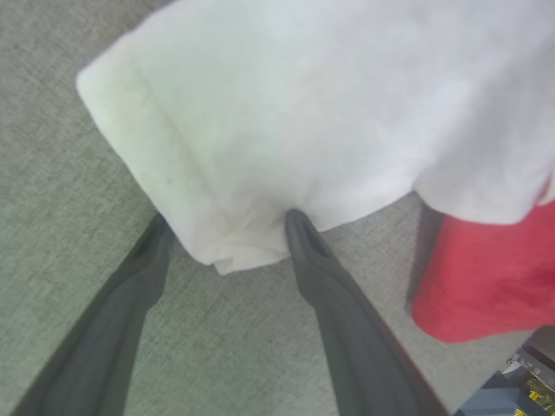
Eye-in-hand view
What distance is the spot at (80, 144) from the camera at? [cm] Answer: 7.2
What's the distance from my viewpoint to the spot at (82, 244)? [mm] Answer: 79
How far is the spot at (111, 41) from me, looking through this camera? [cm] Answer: 6.7
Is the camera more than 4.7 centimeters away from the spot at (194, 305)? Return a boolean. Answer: True
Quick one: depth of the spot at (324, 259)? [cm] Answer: 8.2
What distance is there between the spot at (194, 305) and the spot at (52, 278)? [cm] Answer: 4.5
